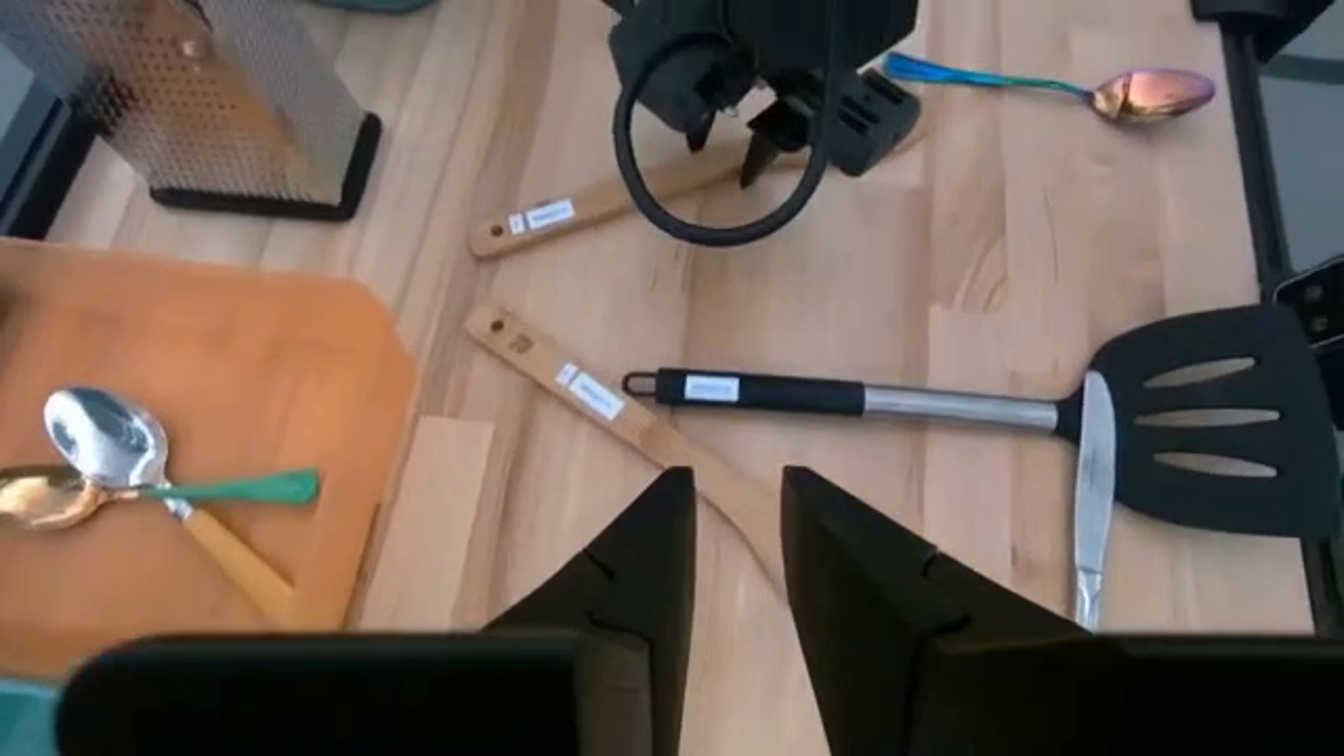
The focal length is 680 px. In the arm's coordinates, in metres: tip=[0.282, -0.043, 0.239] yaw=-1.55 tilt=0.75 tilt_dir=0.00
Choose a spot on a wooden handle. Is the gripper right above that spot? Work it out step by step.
Wooden handle: pixel (515, 343)
Where the gripper would land: (691, 619)
Error right in the image ≈ -0.096 m
Error up in the image ≈ 0.144 m
Image right, in the arm's axes = (cos(yaw), sin(yaw)) = (cos(-1.55), sin(-1.55)) = (0.021, -1.000)
Image up, in the arm's axes = (-sin(yaw), cos(yaw)) = (1.000, 0.021)
Move = error right * image right + error up * image up = -0.096 * (0.021, -1.000) + 0.144 * (1.000, 0.021) = (0.142, 0.099) m
Target = tip + move = (0.282, -0.043) + (0.142, 0.099) = (0.424, 0.056) m
Length of the move = sqrt(0.142^2 + 0.099^2) = 0.173 m
Lined up (within 0.02 m)? 0.173 >= 0.02, so no
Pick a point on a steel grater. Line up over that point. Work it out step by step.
Steel grater: pixel (206, 91)
Where the gripper would land: (691, 619)
Error right in the image ≈ -0.235 m
Error up in the image ≈ 0.232 m
Image right, in the arm's axes = (cos(yaw), sin(yaw)) = (cos(-1.55), sin(-1.55)) = (0.021, -1.000)
Image up, in the arm's axes = (-sin(yaw), cos(yaw)) = (1.000, 0.021)
Move = error right * image right + error up * image up = -0.235 * (0.021, -1.000) + 0.232 * (1.000, 0.021) = (0.227, 0.240) m
Target = tip + move = (0.282, -0.043) + (0.227, 0.240) = (0.509, 0.197) m
Length of the move = sqrt(0.227^2 + 0.240^2) = 0.330 m
Lined up before moving (within 0.02 m)? 0.330 >= 0.02, so no
